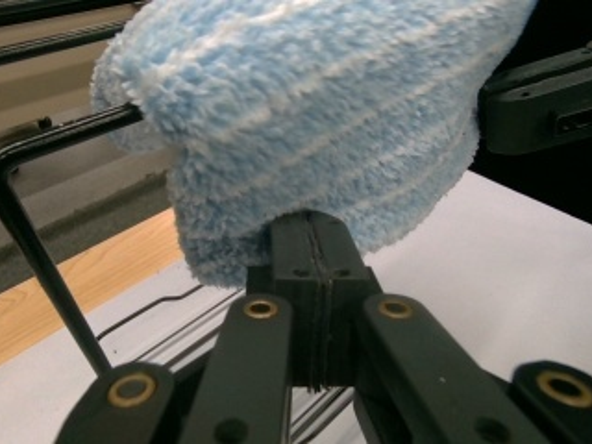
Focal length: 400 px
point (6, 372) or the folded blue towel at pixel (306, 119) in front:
The folded blue towel at pixel (306, 119)
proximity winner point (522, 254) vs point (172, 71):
Point (172, 71)
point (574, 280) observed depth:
417 millimeters
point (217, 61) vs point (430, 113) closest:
Point (217, 61)
